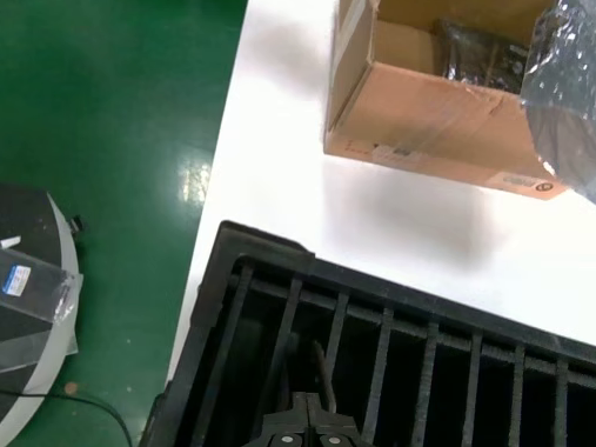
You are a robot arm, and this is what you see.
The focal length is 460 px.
The estimated depth of the point at x=537, y=171 from the camera is 54.6 centimeters.
As the crow flies, the point at x=4, y=174 to the point at x=270, y=361 is 109.2 centimeters.
The depth of the point at x=68, y=428 is 96.4 centimeters.
The point at x=296, y=234 has a depth from the camera of 51.9 centimeters.
Of the two, the point at x=270, y=361 and the point at x=288, y=59, the one nearest the camera is the point at x=270, y=361.
The point at x=586, y=254 appears at a camera distance of 59.4 centimeters.
